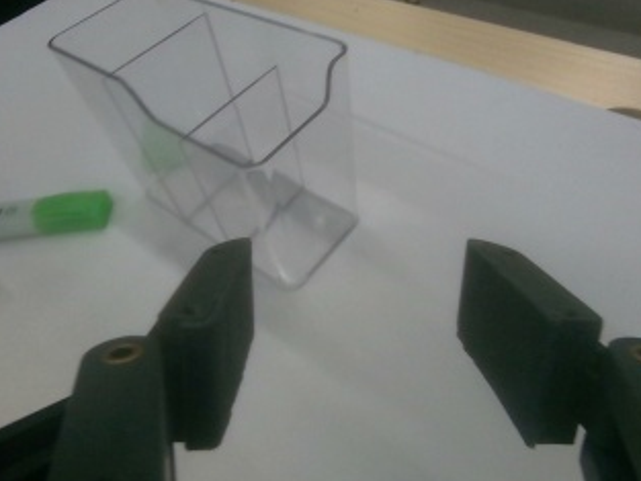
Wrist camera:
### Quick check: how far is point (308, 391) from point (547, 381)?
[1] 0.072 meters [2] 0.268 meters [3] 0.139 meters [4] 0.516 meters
3

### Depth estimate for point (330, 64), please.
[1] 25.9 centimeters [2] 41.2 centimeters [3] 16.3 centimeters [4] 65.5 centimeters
3

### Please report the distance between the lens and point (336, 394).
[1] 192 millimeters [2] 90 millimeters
1

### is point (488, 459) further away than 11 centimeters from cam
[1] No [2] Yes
2

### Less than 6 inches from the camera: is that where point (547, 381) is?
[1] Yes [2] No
1

